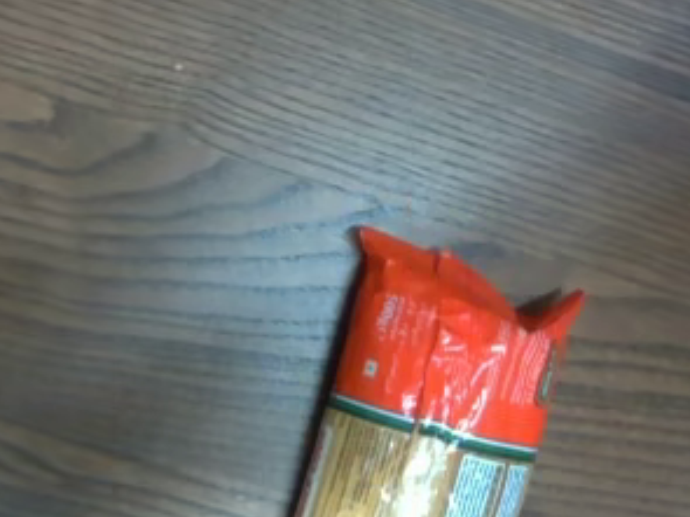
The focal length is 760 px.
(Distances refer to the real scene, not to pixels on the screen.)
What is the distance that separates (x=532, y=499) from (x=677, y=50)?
199mm

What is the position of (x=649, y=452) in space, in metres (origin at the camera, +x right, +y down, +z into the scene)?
(0.128, 0.083, 0.332)

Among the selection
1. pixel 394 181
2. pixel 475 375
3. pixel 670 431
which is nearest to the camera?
pixel 475 375

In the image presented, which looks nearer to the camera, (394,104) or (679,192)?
(394,104)

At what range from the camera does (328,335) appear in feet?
0.99

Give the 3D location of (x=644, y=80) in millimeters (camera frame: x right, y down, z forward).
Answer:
(124, -74, 337)

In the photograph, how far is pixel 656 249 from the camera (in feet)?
1.10

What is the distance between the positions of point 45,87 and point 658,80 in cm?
25.1

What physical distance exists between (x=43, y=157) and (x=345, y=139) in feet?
0.38

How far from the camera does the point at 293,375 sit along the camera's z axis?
0.30 meters

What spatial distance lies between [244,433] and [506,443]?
98 mm

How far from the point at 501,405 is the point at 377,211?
0.293 ft

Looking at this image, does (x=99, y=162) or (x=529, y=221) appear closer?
(x=99, y=162)

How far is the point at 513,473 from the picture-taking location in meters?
0.28

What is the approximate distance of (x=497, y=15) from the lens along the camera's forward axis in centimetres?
32.3

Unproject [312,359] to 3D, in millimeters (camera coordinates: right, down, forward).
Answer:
(-14, 40, 300)

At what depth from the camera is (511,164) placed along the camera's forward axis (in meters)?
0.32

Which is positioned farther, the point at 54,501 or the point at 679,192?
the point at 679,192

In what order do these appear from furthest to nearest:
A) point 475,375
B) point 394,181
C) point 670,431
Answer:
point 670,431
point 394,181
point 475,375

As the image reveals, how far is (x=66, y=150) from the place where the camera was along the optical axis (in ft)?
0.92

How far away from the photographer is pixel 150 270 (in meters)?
0.29

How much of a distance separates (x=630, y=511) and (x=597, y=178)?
141 millimetres

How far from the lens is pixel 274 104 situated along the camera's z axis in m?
0.30
